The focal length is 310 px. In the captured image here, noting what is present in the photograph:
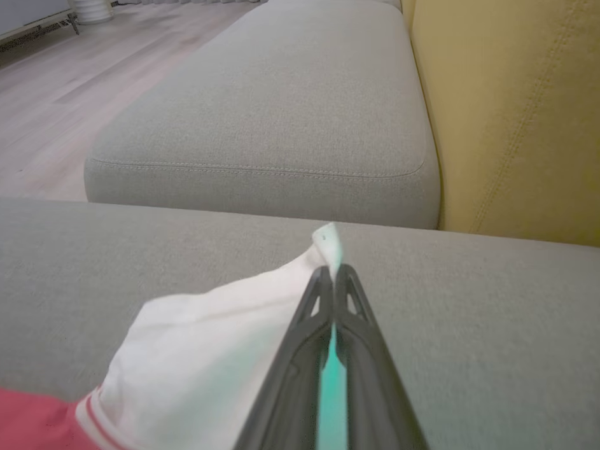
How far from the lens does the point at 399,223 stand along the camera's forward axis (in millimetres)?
439

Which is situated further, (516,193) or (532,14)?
(516,193)

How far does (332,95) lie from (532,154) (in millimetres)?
333

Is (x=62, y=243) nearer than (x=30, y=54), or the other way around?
(x=62, y=243)

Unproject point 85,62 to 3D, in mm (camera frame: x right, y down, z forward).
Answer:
(-1293, -980, 2059)

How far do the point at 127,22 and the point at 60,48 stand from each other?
704mm

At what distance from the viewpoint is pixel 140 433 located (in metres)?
0.125

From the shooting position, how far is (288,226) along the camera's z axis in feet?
1.025

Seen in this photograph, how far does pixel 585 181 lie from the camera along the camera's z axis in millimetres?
295

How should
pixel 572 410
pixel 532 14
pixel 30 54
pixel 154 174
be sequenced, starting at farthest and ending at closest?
pixel 30 54, pixel 154 174, pixel 532 14, pixel 572 410

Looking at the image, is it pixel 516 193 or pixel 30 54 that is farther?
pixel 30 54

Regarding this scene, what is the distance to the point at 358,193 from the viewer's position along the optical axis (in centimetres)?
43.1

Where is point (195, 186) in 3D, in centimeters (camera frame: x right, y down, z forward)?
(-14.7, -5.4, 46.6)

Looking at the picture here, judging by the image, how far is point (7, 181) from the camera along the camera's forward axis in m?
1.123

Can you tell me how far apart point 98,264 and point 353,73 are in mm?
542

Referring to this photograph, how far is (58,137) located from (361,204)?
1.399 m

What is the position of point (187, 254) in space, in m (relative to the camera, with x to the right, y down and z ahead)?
(-0.096, 0.026, 0.278)

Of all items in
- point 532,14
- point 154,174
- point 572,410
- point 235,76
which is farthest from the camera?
point 235,76

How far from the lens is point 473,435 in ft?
0.495

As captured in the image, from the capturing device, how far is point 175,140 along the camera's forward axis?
48.6cm

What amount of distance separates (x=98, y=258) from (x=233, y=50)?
64.0cm

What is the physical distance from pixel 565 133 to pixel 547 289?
0.158 m

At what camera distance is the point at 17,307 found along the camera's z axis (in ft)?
0.798
